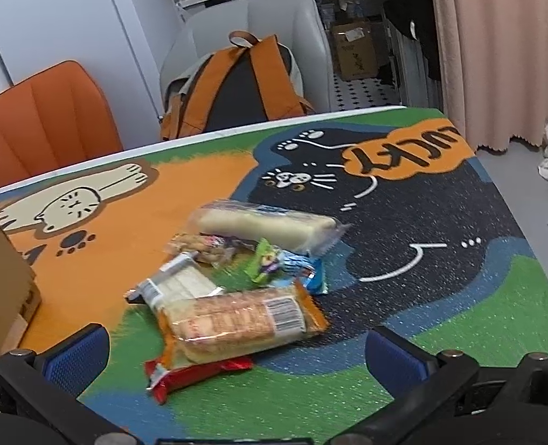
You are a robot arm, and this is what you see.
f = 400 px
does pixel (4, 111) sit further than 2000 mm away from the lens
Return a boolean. False
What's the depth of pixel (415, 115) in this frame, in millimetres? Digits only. 499
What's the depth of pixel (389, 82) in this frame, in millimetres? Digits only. 2578
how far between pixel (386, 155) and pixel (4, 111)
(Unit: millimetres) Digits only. 1181
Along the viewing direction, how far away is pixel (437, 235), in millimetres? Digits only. 312
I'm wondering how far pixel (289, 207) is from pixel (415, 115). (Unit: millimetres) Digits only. 241
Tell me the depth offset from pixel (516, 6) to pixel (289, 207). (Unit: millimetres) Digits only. -857
